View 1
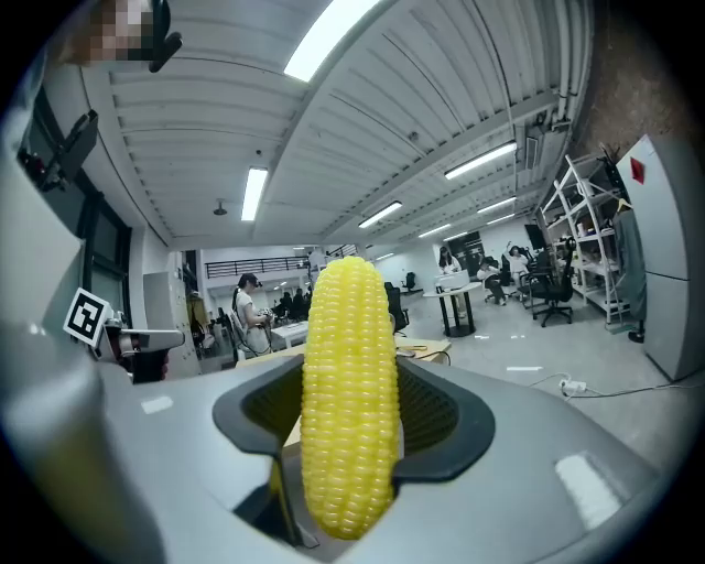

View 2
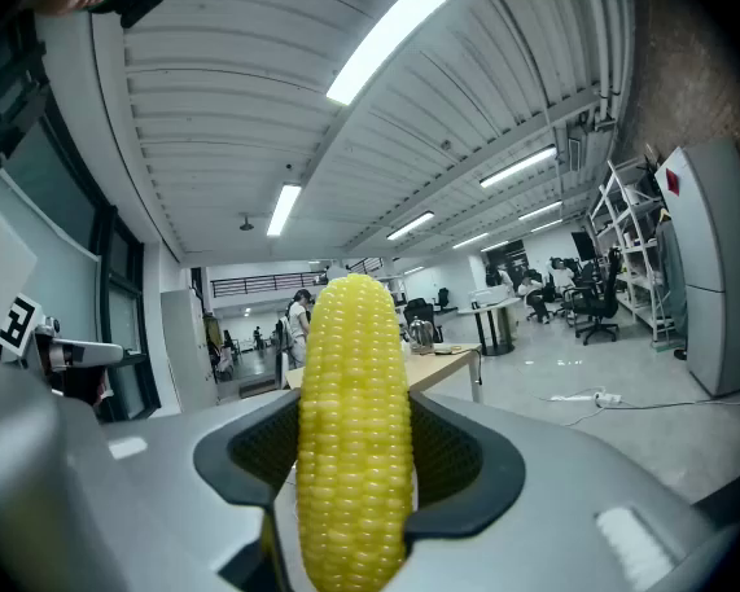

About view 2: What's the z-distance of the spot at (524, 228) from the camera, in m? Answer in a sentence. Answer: I'd say 4.14 metres.
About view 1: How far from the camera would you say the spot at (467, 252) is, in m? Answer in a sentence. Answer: The depth is 4.48 metres.
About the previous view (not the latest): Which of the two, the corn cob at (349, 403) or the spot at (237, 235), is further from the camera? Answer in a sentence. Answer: I'd go with the spot at (237, 235).
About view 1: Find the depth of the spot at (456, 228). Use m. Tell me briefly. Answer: Estimated at 4.63 metres.
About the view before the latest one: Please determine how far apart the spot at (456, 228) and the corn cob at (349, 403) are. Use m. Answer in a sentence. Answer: It comes to 5.78 metres.
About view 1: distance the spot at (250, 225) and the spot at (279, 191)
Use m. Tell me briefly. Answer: Straight line: 1.24 metres.
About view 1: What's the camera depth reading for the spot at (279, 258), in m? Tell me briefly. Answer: Maybe 5.12 metres.
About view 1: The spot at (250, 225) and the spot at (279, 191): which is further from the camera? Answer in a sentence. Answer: That's the spot at (250, 225).
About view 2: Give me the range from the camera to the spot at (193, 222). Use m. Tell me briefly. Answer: 2.11 metres or so.
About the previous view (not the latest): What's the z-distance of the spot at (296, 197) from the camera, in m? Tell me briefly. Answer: Roughly 2.63 metres from the viewpoint.
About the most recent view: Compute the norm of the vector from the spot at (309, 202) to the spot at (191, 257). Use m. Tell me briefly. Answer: approx 2.58 metres
